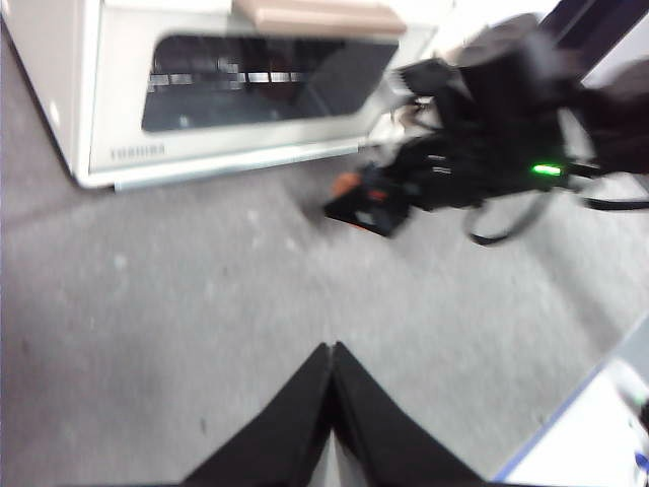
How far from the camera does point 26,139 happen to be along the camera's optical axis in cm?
37.8

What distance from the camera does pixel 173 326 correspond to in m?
0.344

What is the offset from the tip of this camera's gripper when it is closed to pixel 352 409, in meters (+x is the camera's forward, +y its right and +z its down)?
(-0.039, 0.003, 0.001)

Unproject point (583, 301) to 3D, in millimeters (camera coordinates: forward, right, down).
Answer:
(588, 319, 73)

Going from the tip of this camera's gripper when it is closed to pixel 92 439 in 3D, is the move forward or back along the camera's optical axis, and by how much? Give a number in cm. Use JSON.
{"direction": "forward", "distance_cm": 15.9}

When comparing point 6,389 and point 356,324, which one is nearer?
point 6,389

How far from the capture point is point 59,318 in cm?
31.2

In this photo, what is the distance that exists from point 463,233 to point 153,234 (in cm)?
35.7

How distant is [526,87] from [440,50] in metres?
0.188

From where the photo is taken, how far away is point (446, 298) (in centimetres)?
48.5

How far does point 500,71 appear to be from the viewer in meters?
0.284

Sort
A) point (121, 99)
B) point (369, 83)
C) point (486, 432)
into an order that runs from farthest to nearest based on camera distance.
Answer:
point (369, 83)
point (486, 432)
point (121, 99)

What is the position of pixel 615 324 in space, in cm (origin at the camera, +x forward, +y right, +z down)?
(59.0, 36.0, 10.2)

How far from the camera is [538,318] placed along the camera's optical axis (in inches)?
20.94

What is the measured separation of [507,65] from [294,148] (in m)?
0.233

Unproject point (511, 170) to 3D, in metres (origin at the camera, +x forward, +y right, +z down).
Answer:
(0.324, 0.126, -0.051)

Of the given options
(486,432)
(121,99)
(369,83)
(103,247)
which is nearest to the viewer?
(121,99)

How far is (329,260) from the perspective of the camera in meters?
0.445

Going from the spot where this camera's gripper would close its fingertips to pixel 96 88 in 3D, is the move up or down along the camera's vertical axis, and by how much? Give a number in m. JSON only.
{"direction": "up", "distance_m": 0.124}

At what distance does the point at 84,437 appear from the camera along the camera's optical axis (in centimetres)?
28.1

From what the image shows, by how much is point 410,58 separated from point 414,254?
0.651 feet

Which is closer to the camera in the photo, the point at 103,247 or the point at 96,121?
the point at 96,121

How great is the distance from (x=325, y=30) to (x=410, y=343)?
0.276 metres

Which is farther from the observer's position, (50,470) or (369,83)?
(369,83)

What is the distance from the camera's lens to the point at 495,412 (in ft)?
1.401

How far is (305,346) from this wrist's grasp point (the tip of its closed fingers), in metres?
0.265

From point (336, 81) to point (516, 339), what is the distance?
32.5cm
